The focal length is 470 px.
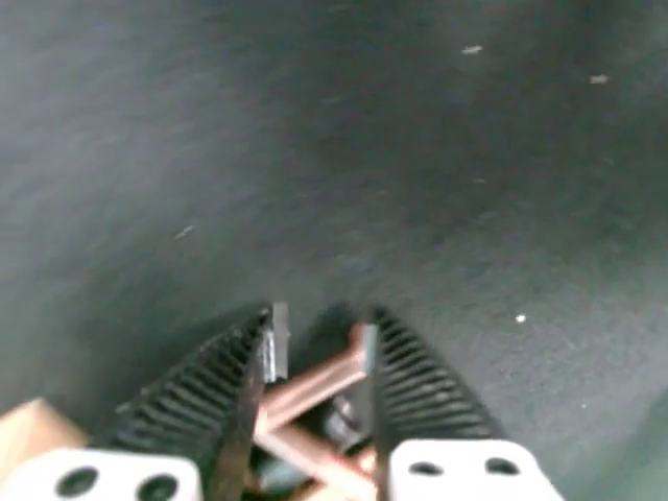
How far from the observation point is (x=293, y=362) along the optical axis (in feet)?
0.522

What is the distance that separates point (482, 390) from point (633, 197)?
9.1 centimetres

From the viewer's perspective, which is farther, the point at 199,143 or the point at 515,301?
the point at 515,301

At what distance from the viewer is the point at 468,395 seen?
0.092 metres

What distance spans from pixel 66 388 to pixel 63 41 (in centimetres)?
9.6

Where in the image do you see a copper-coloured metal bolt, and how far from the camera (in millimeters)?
(314,387), 157 millimeters

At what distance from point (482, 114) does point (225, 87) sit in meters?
0.072

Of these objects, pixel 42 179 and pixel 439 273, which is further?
pixel 439 273

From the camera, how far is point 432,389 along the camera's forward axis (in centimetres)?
9.3

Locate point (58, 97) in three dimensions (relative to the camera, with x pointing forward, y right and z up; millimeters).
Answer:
(105, -61, 34)

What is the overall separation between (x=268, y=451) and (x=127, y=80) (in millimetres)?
126

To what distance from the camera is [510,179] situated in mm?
148

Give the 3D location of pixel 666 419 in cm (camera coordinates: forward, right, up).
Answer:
(23.6, 16.7, -8.6)

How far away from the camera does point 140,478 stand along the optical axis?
72mm

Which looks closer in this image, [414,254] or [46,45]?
[46,45]

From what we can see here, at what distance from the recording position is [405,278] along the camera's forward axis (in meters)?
0.155

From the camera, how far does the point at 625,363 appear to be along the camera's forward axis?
207 millimetres

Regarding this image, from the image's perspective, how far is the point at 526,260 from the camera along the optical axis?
16.5 cm
